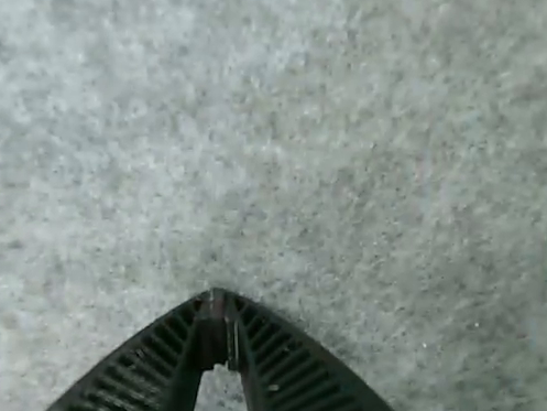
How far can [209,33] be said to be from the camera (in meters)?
0.109

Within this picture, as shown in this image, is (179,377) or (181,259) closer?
(179,377)

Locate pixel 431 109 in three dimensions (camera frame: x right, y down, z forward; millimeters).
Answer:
(35, -21, 116)

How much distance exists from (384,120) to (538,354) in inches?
2.74

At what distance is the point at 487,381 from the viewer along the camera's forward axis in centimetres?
12.6

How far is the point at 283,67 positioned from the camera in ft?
0.366

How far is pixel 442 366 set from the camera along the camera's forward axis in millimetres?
125

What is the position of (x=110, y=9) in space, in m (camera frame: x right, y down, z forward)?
(-0.035, -0.042, 0.107)

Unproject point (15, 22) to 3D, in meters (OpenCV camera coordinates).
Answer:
(-0.055, -0.039, 0.106)

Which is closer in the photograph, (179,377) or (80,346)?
(179,377)

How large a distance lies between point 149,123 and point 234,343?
0.052 meters

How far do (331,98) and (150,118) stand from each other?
1.60 inches

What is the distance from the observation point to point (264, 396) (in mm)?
89

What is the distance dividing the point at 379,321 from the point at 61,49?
9.5 cm

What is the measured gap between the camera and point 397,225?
0.119m

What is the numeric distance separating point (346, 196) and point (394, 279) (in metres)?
0.023

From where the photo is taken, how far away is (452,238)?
0.120 metres

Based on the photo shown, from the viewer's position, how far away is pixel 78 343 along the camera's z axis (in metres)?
0.117

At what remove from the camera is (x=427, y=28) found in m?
0.113

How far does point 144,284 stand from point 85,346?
0.070 feet
